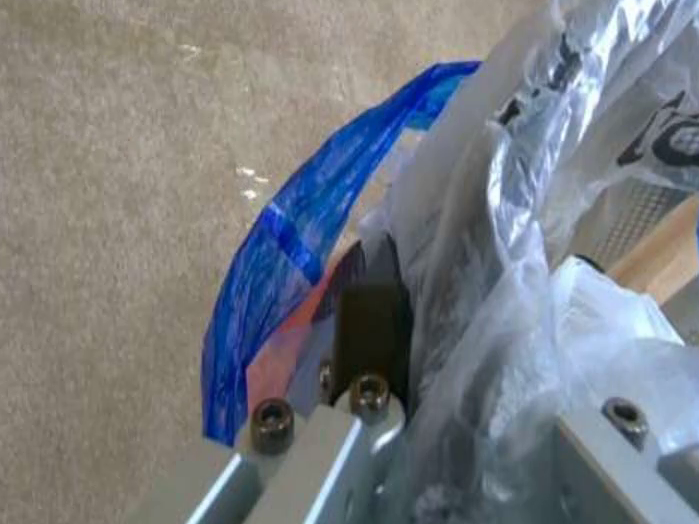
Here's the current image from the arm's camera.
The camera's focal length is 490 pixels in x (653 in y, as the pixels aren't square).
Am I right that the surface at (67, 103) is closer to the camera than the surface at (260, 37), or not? Yes.
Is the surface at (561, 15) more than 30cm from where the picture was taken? No.
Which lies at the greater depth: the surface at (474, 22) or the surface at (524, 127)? surface at (474, 22)
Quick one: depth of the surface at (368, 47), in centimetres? 77.3
